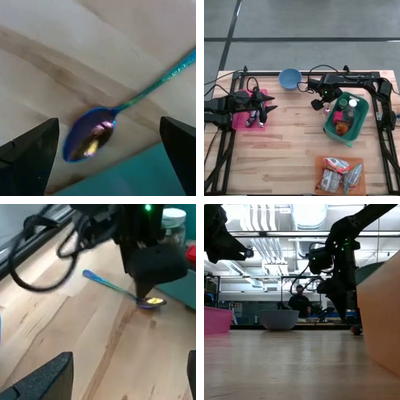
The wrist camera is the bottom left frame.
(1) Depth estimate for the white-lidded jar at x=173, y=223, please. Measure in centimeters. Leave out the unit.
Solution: 46
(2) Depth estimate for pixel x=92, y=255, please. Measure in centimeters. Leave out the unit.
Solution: 57
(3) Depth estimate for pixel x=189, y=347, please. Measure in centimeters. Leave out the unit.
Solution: 38
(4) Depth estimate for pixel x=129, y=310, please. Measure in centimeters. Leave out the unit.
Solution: 44
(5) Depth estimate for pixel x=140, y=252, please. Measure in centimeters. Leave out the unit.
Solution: 31
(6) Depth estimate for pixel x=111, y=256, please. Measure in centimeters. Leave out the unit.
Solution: 57
